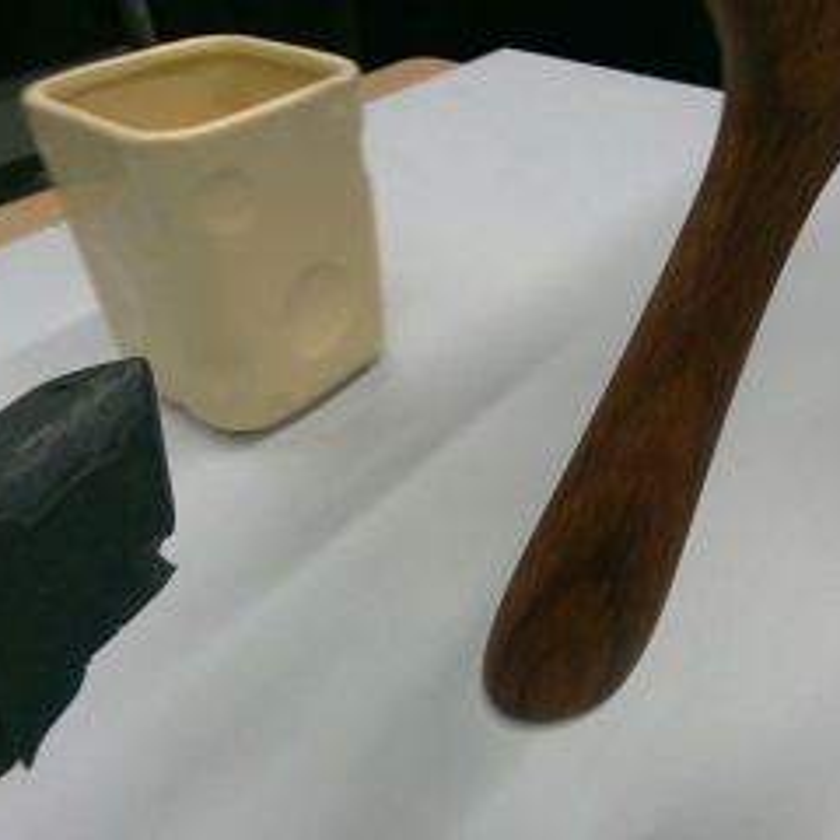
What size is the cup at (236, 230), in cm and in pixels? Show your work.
True span ≈ 13.4 cm
Edge pixels: (174, 43), (297, 412)
Span in pixels = √((297 - 174)² + (412 - 43)²) = 389 px
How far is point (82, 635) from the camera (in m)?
0.071
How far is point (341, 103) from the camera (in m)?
0.229
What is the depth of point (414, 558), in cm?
23.1
